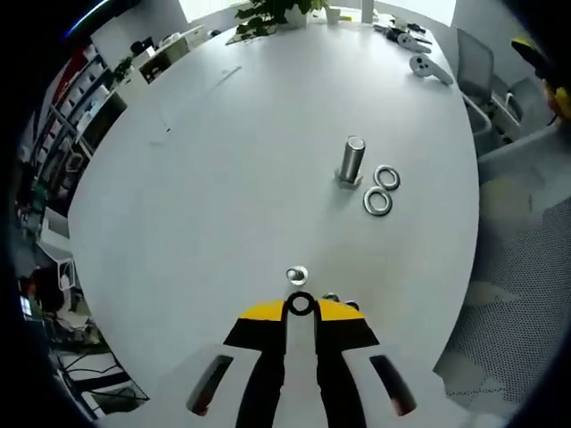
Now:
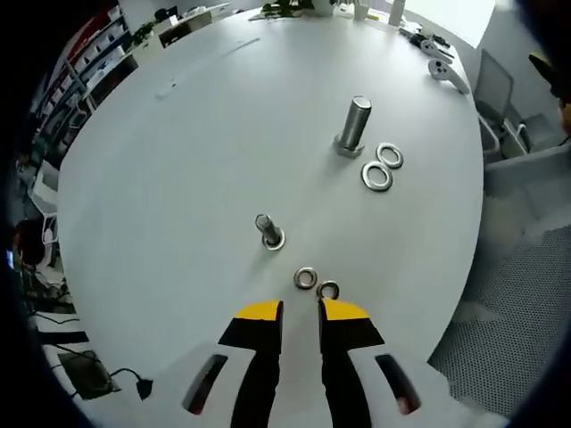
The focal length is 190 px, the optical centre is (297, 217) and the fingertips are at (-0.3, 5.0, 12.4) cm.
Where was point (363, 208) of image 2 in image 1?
[368, 233]
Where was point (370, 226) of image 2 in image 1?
[376, 249]
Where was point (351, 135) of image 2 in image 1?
[350, 170]
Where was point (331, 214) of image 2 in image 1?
[341, 244]
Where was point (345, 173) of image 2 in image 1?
[348, 204]
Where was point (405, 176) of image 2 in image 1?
[403, 195]
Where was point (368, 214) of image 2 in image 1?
[373, 237]
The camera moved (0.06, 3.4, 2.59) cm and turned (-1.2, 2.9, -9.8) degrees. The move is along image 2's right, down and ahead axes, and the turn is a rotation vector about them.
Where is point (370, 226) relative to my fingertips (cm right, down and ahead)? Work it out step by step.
Match in image 1: (376, 249)
Lens distortion: too large to triangulate
Estimated depth ≈ 16.6 cm
Right of the camera ≈ 6.8 cm
Down from the camera ≈ 0.8 cm
Offset = (right, down, depth) - fingertips = (6.8, 0.8, 16.6) - (-0.3, 5.0, 12.4) = (7.1, -4.2, 4.2) cm
Between the fingers? no
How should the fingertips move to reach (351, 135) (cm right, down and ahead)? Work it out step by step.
Match in image 1: (350, 170)
Lens distortion: too large to triangulate
Estimated depth ≈ 16.0 cm
Right of the camera ≈ 5.1 cm
Down from the camera ≈ -7.7 cm
Offset = (right, down, depth) - fingertips = (5.1, -7.7, 16.0) - (-0.3, 5.0, 12.4) = (5.4, -12.7, 3.6) cm
Between the fingers? no
